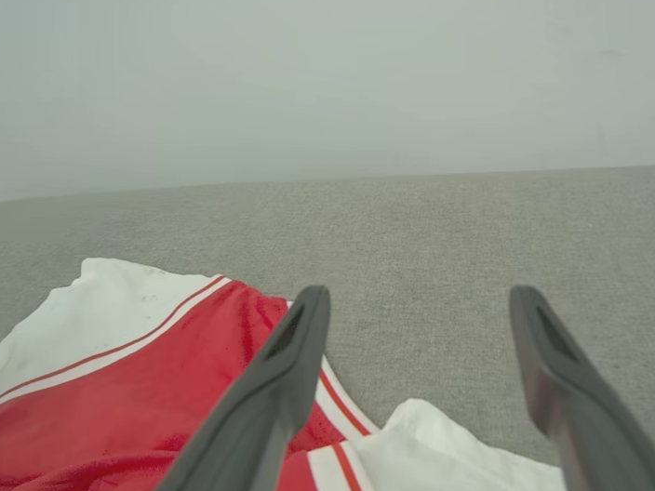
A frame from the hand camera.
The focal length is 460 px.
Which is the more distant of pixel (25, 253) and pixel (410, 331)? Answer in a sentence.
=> Between pixel (25, 253) and pixel (410, 331), the more distant from the lens is pixel (25, 253).
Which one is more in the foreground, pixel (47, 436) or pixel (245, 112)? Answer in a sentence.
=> Between pixel (47, 436) and pixel (245, 112), the one more in the foreground is pixel (47, 436).
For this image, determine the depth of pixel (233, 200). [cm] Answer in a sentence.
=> The distance from the camera to pixel (233, 200) is 49.7 cm.
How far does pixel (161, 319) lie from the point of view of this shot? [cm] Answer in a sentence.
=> The camera sees pixel (161, 319) at a depth of 33.1 cm.
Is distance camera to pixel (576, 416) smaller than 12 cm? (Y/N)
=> Y
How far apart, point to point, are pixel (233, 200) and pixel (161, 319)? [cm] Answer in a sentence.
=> The real-world distance between pixel (233, 200) and pixel (161, 319) is approximately 19.3 cm.
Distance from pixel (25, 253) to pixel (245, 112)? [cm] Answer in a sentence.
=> The segment joining pixel (245, 112) and pixel (25, 253) has a length of 31.7 cm.
